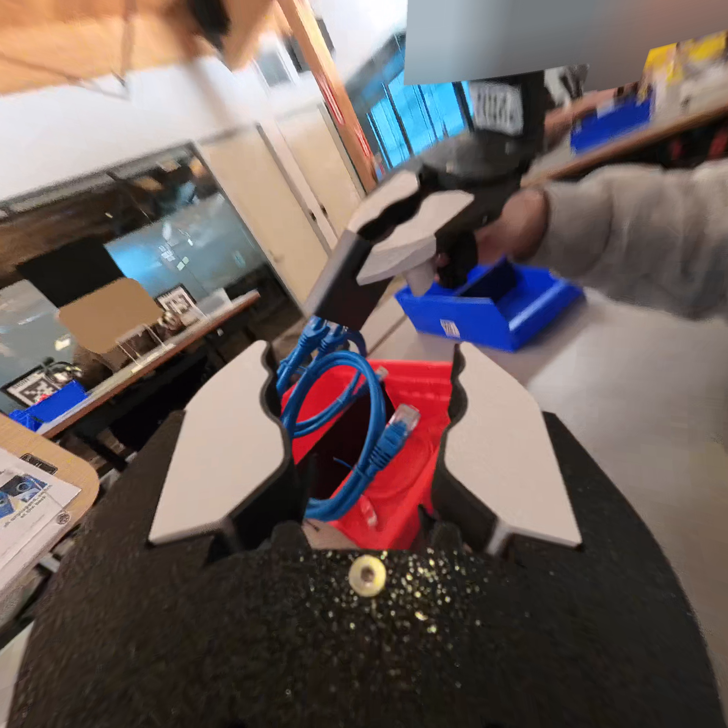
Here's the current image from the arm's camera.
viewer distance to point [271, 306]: 430 centimeters.
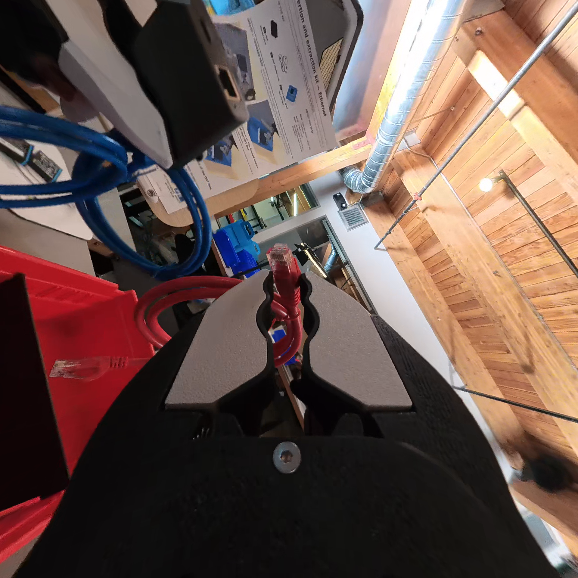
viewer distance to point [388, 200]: 413 centimeters.
